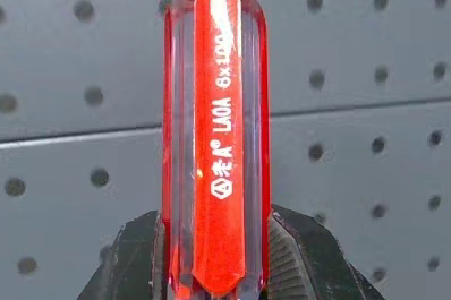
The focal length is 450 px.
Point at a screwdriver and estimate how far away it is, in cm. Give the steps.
Pixel: (215, 159)
Edges: (162, 219), (267, 217)
Apparent size = √((267 − 162)² + (219 − 217)²) = 105 px
Actual size ≈ 2.2 cm
Depth = focal length × actual size / apparent size = 450 × 2.2 / 105 = 9.4 cm
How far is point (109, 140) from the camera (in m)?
0.153
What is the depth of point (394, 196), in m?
0.185
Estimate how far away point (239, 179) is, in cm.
9.0
